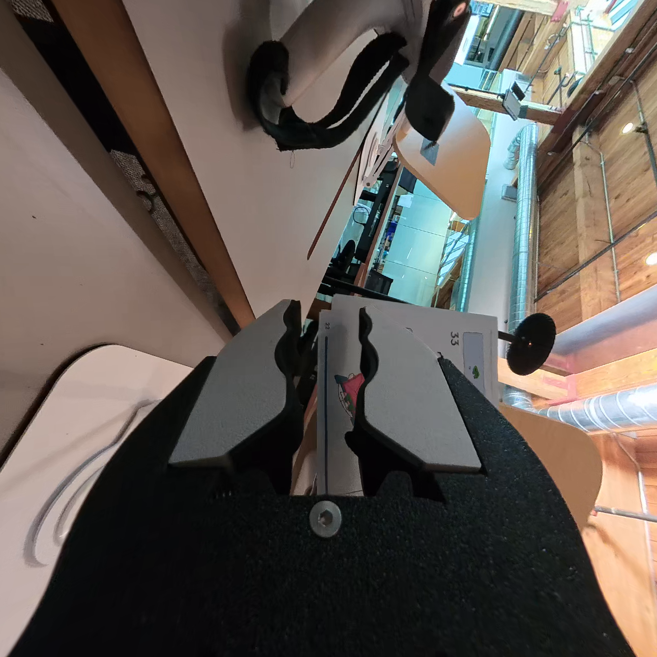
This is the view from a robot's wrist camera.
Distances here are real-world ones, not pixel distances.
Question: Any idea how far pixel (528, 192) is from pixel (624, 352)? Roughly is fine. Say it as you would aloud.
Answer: three hundred eighteen centimetres

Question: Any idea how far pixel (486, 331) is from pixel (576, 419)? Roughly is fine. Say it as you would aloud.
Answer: two hundred seventy-two centimetres

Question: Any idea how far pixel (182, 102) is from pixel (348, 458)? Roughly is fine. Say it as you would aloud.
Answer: nineteen centimetres

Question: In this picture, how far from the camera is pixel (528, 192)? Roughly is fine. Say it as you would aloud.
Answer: four hundred twenty-one centimetres

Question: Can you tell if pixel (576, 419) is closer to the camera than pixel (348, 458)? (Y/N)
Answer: N

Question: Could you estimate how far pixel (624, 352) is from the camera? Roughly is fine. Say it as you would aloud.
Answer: two hundred eleven centimetres

